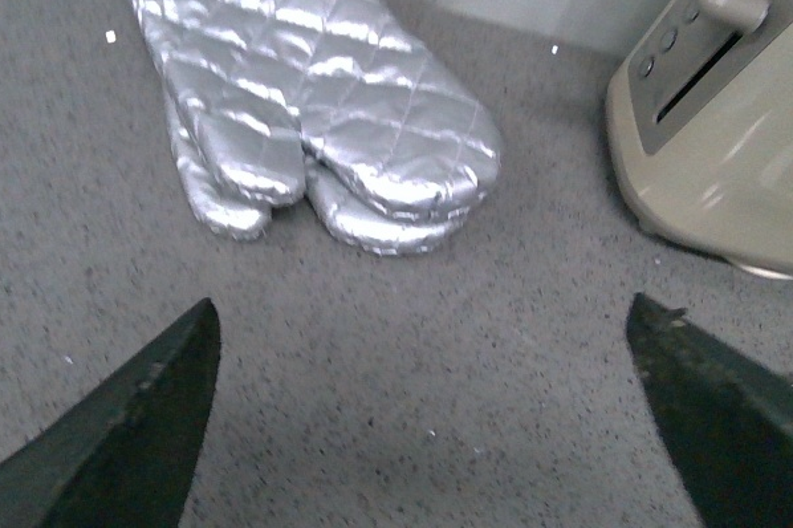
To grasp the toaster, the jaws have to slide right.
